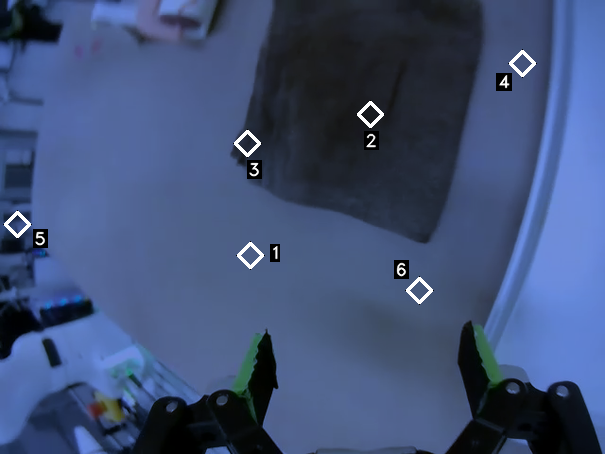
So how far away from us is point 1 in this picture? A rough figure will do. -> ~275 mm
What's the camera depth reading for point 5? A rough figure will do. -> ~1507 mm
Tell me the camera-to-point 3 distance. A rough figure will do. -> ~254 mm
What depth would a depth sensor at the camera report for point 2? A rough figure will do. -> ~206 mm
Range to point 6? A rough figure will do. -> ~211 mm
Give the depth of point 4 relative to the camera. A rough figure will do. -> ~163 mm
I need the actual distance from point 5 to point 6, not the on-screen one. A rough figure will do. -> ~2122 mm
